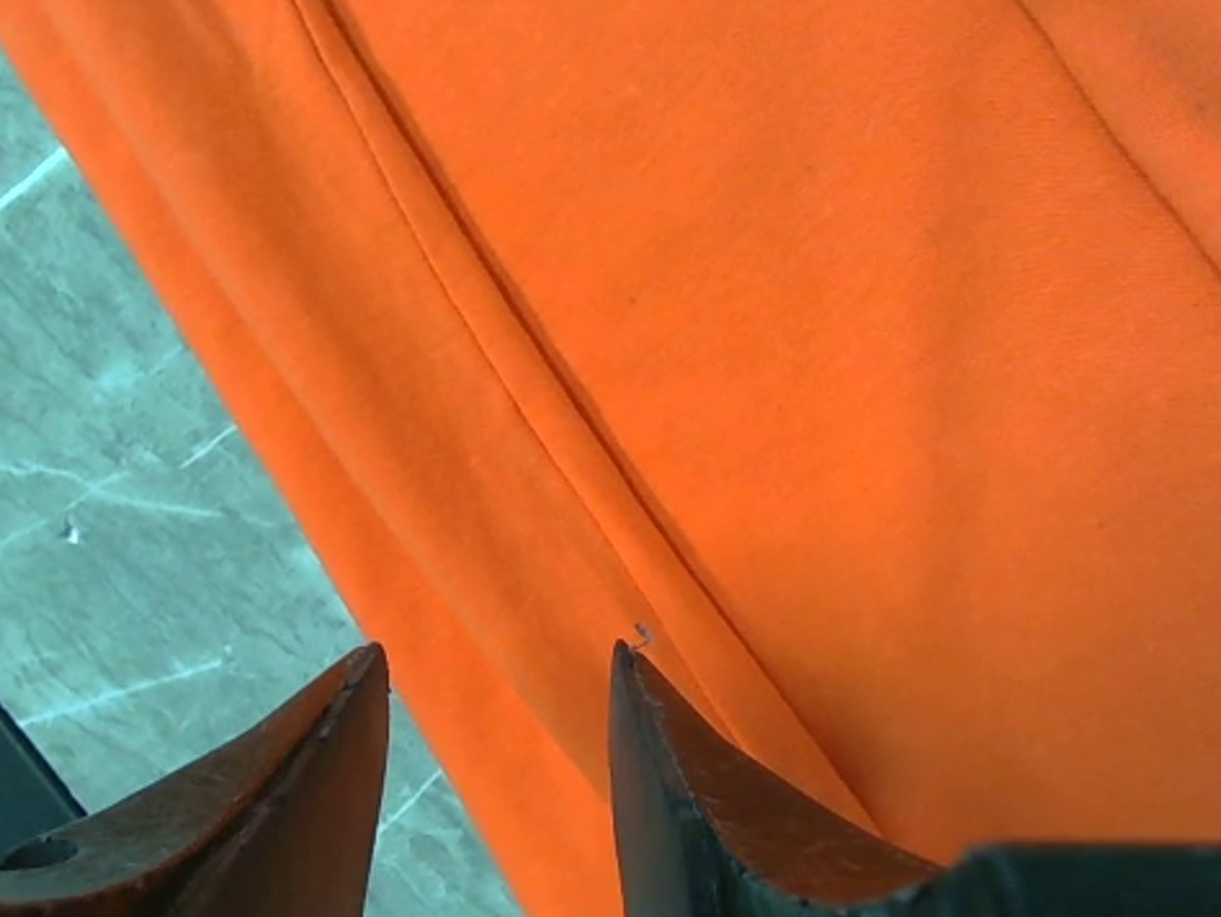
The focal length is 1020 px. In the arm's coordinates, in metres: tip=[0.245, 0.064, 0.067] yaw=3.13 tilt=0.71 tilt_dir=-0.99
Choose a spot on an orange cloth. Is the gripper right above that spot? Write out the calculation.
Orange cloth: at (833, 310)
Going straight down, the gripper lands at: (625, 570)
Gap right in the image ≈ 0.035 m
Gap up in the image ≈ 0.050 m
Image right, in the arm's axes = (cos(yaw), sin(yaw)) = (cos(3.13), sin(3.13)) = (-1.000, 0.012)
Image up, in the arm's axes = (-sin(yaw), cos(yaw)) = (-0.012, -1.000)
Move = gap right × image right + gap up × image up = 0.035 × (-1.000, 0.012) + 0.050 × (-0.012, -1.000) = (-0.036, -0.050) m
New position = tip + move = (0.245, 0.064) + (-0.036, -0.050) = (0.209, 0.014) m
Distance to move = √((-0.036)² + (-0.050)²) = 0.062 m
Lined up (within 0.02 m)? 0.062 ≥ 0.02, so no
